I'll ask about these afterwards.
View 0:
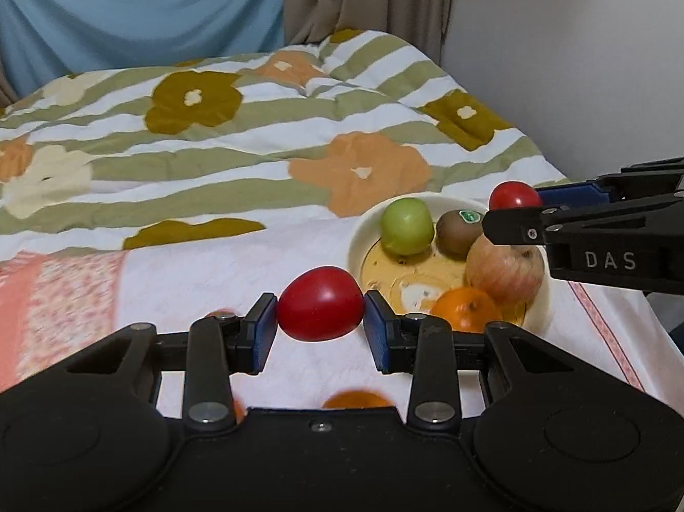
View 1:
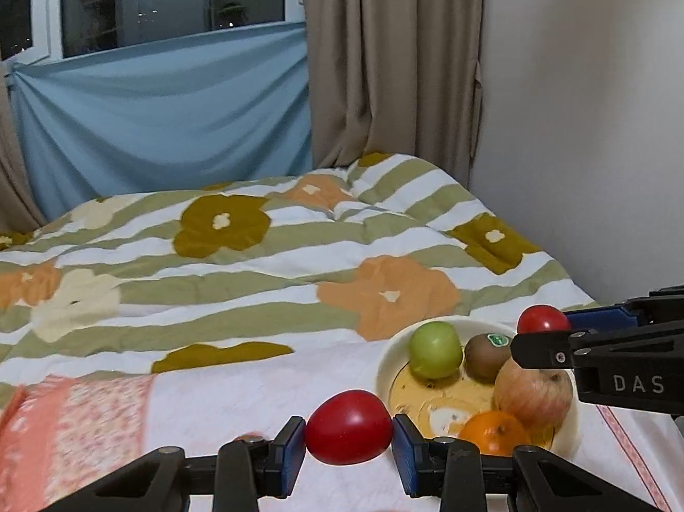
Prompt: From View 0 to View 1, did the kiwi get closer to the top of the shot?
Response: no

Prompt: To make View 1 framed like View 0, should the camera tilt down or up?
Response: down

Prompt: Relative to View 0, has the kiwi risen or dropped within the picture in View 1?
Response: dropped

